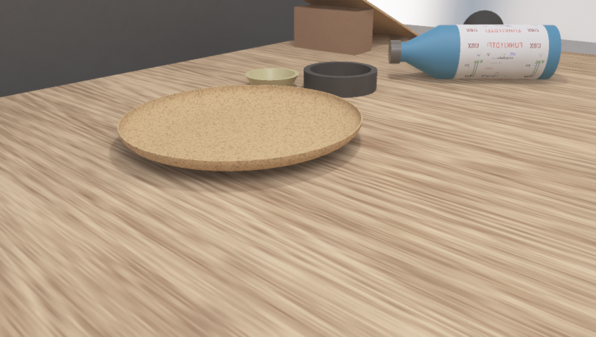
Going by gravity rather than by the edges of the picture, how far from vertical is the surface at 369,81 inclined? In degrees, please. 0
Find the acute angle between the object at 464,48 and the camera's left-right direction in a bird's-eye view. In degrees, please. 3
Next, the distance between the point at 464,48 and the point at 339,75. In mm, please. 159
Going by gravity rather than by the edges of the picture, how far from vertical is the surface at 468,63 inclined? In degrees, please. 13
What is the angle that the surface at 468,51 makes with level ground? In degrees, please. 78
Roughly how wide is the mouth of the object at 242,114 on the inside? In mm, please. 217
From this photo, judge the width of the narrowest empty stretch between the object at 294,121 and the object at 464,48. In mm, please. 161
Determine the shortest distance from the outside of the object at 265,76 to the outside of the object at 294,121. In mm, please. 38
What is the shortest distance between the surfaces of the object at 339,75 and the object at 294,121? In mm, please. 47
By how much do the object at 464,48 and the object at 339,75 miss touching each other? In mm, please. 32
